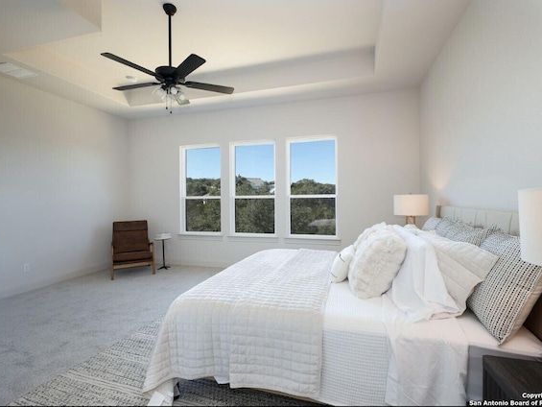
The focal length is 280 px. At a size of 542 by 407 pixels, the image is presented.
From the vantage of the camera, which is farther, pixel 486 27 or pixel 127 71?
pixel 127 71

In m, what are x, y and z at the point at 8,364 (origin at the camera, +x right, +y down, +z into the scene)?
(-1.91, 1.17, 1.99)

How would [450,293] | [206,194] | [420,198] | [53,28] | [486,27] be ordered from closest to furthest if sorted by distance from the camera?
[450,293] → [486,27] → [53,28] → [420,198] → [206,194]

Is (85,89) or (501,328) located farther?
(85,89)

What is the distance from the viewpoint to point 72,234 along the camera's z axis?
14.2 ft

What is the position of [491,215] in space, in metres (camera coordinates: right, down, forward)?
(1.49, 0.08, 1.92)

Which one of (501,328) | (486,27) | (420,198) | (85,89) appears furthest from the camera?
(85,89)

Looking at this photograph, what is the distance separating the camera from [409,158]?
4.06m

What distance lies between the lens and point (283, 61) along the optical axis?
12.2 ft

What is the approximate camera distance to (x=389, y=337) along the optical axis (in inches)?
51.4

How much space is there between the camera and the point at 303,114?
4.46 m

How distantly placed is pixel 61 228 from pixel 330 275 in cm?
417

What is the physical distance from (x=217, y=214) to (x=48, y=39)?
320 cm

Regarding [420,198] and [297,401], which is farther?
[420,198]

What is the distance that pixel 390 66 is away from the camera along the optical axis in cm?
333

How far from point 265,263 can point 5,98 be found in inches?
155

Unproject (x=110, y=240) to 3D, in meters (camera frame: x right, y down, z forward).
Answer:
(-2.92, 0.67, 5.02)

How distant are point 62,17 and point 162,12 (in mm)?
828

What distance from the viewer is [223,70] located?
12.8ft

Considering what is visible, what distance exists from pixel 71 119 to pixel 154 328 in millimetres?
3641

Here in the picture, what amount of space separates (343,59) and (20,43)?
11.5ft

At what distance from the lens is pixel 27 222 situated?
3714mm

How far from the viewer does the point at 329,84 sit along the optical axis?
3.79 meters
